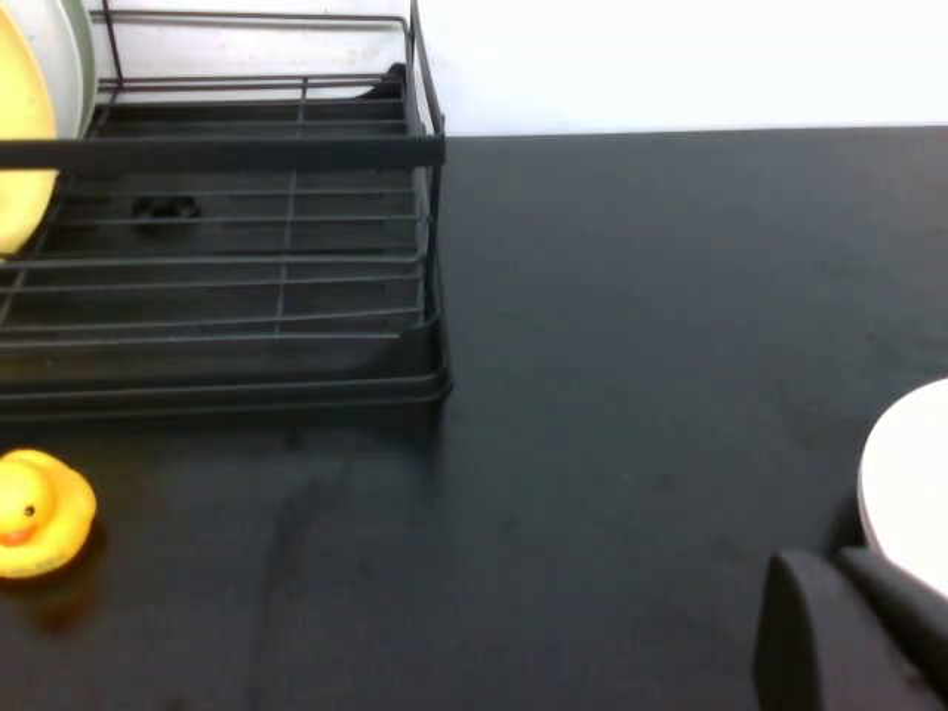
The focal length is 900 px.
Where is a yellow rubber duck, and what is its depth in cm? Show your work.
Location: (48, 502)
Endpoints: (48, 455), (48, 571)
Apparent span = 571 − 455 = 116 px
Actual span ≈ 4.5 cm
Depth = focal length × actual span ÷ apparent span = 900 × 4.5 ÷ 116 = 34.9 cm
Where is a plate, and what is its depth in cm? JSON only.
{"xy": [27, 117], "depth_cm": 43.9}
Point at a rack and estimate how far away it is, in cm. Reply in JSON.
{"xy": [231, 255], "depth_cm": 49.0}
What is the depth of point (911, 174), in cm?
61.7
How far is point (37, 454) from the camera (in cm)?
35.6
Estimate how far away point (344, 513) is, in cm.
37.4
